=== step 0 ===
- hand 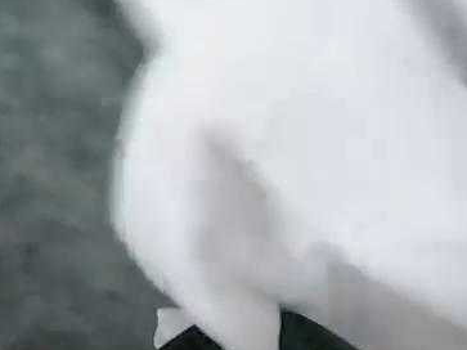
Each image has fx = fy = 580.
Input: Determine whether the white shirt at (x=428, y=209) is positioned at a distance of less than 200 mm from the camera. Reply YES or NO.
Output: YES.
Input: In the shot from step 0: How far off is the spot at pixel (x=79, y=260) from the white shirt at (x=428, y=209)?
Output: 79 mm.
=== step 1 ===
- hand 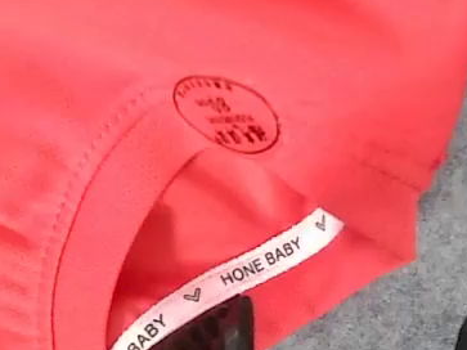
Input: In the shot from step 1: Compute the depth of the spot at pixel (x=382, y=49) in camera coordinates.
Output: 129 mm.
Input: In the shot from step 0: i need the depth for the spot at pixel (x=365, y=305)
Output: 129 mm.
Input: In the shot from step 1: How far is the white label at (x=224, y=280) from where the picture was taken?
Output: 162 mm.
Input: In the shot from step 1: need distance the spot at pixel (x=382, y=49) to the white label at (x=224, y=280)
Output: 75 mm.
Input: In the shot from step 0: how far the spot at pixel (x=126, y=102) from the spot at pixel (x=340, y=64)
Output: 44 mm.
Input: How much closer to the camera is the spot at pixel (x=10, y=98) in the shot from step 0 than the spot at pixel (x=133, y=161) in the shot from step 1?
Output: 30 mm.
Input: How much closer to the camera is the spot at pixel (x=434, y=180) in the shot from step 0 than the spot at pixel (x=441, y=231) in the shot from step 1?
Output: 38 mm.
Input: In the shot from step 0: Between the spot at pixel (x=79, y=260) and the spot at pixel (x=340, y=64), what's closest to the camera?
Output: The spot at pixel (x=340, y=64).
